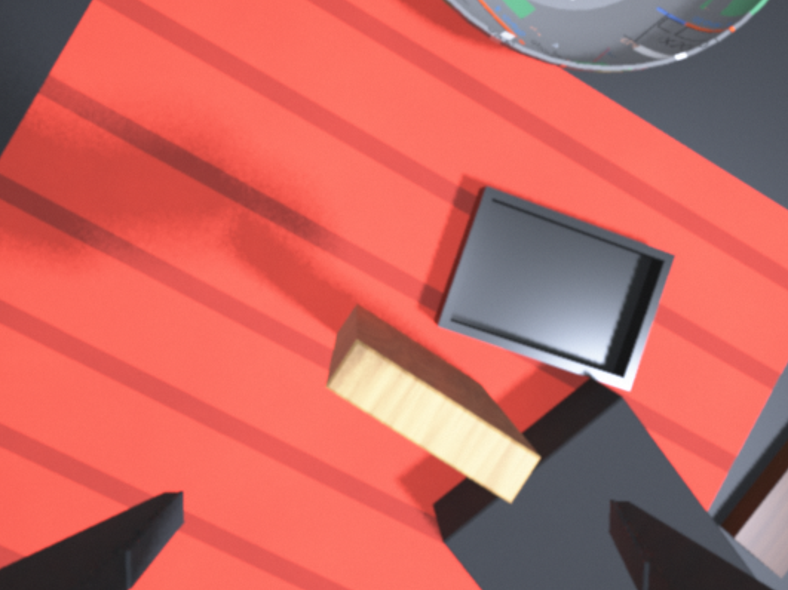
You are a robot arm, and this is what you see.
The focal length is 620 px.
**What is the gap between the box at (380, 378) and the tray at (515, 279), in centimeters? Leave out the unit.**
1.1

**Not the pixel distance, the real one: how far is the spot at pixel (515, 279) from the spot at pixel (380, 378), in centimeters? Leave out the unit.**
11.0

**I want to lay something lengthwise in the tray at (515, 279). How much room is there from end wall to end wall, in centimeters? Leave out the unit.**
8.1

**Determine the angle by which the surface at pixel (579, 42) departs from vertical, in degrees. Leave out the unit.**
52

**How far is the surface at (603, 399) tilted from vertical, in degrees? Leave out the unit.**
0

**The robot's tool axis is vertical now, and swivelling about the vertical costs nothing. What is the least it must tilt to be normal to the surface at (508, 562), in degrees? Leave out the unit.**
0

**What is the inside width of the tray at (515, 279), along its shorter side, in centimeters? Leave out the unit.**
5.5

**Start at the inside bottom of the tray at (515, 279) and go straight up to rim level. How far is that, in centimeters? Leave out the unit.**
1.2

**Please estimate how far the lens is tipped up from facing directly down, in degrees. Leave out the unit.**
7

